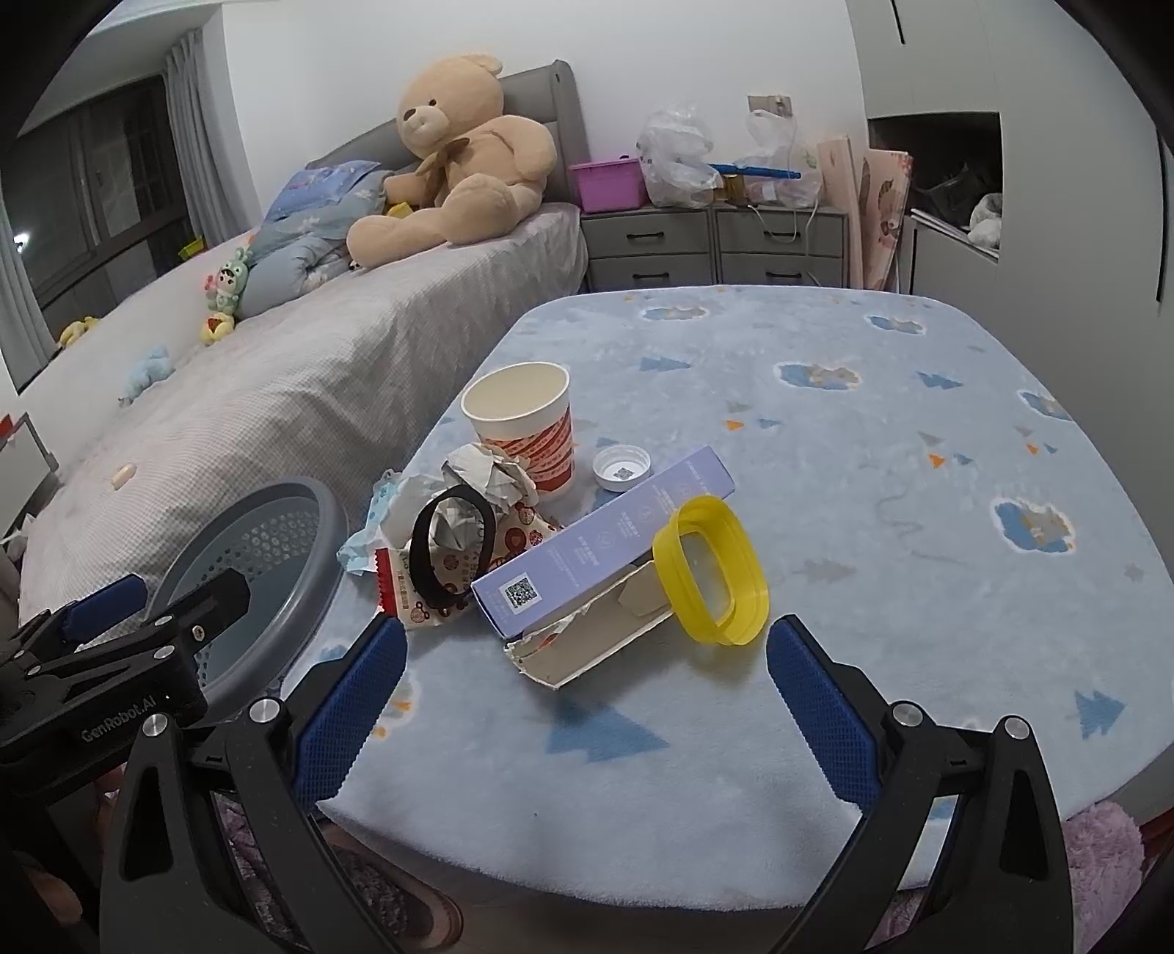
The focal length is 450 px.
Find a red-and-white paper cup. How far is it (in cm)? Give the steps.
Location: (511, 425)
Edges: (478, 433), (572, 428)
Size in pixels = sqrt((572 - 478)^2 + (433 - 428)^2) = 94 px
True size: about 5.9 cm
Distance from the camera = focal length * true size / size in pixels = 450 * 5.9 / 94 = 28.2 cm
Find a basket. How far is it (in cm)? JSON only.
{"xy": [283, 534], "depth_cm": 40.8}
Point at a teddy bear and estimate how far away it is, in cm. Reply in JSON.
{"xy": [478, 180], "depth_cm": 89.7}
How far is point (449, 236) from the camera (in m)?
1.00
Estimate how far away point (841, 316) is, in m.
0.48
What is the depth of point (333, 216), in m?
1.21
